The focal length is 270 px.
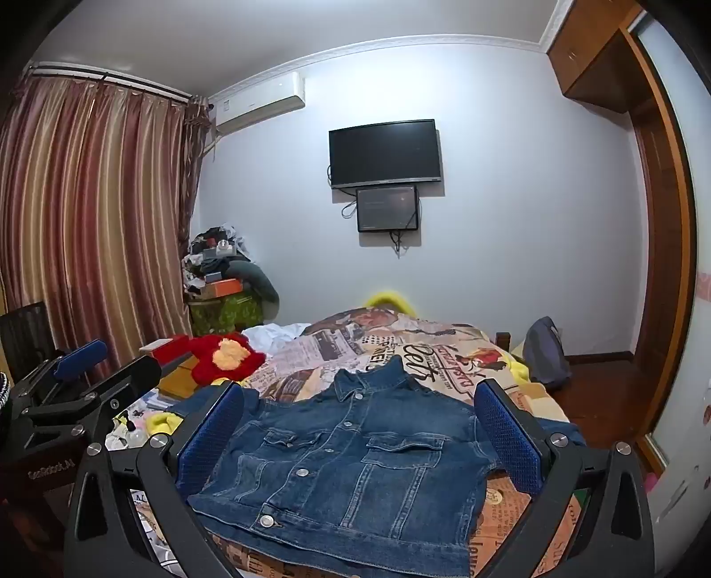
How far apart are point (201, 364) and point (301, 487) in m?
0.682

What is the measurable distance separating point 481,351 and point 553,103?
1938 mm

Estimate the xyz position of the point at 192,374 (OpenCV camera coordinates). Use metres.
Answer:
(-0.553, 0.246, 0.767)

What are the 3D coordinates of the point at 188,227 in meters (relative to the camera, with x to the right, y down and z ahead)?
(-1.516, -0.647, 2.047)

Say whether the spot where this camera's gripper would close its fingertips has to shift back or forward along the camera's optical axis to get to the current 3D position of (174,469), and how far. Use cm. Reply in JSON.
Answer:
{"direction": "back", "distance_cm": 7.1}

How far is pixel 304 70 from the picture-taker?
1.627 metres

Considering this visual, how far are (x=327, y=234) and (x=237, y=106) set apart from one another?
4.641 ft

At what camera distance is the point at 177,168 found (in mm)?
1761

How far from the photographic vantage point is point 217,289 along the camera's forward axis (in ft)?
5.364

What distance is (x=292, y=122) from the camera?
1.768m

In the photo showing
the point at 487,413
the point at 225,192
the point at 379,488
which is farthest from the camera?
the point at 225,192

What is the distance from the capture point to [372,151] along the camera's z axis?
1623 millimetres

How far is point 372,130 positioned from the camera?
1585 mm

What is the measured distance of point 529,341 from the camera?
154.0 cm

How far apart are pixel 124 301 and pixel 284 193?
1.421 metres

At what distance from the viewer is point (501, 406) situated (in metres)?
0.094

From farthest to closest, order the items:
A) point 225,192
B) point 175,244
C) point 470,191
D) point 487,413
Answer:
1. point 225,192
2. point 175,244
3. point 470,191
4. point 487,413

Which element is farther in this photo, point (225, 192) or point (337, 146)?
point (225, 192)

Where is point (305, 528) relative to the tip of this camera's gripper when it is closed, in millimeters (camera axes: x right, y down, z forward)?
(-60, 221, 94)

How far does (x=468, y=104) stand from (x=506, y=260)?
1116 millimetres

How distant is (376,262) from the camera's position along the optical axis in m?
1.856

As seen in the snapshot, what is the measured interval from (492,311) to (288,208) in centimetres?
164.7

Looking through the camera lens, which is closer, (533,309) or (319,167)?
(533,309)

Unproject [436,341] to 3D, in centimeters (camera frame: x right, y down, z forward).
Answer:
(27.8, 14.6, 94.1)

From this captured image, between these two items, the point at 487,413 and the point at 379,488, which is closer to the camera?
the point at 487,413

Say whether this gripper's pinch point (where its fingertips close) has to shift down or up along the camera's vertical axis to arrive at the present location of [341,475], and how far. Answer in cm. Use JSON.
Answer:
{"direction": "down", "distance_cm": 19.7}

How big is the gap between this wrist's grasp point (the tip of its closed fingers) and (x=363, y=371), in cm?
62.5
